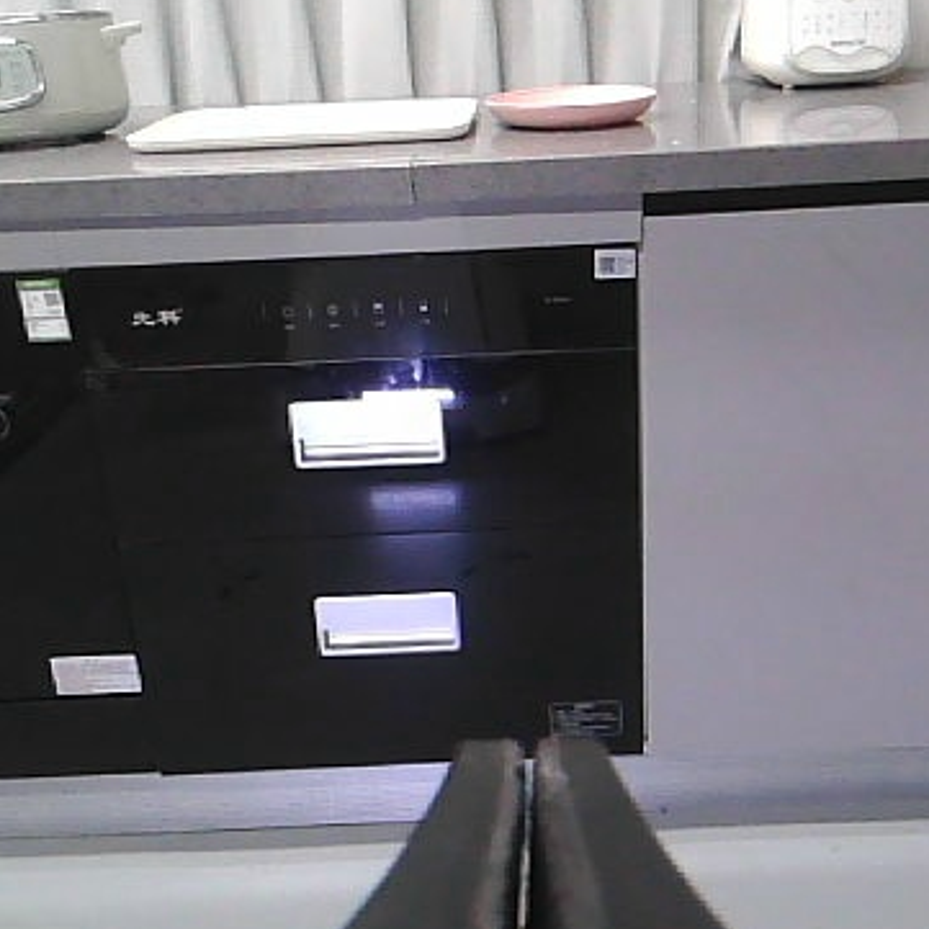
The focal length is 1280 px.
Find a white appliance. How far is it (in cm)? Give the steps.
Location: (827, 3)
Edge pixels: (742, 12), (907, 12)
Apparent span = 907 − 742 = 165 px
True span ≈ 20.9 cm
Distance from the camera = focal length × true span ÷ apparent span = 1280 × 20.9 ÷ 165 = 162.1 cm
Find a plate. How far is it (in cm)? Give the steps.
Location: (528, 111)
Edge pixels: (487, 106), (647, 106)
Apparent span = 647 − 487 = 160 px
True span ≈ 17.7 cm
Distance from the camera = focal length × true span ÷ apparent span = 1280 × 17.7 ÷ 160 = 141.6 cm
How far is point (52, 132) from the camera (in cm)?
145.7
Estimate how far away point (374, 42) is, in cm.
180.5
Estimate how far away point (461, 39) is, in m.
1.818
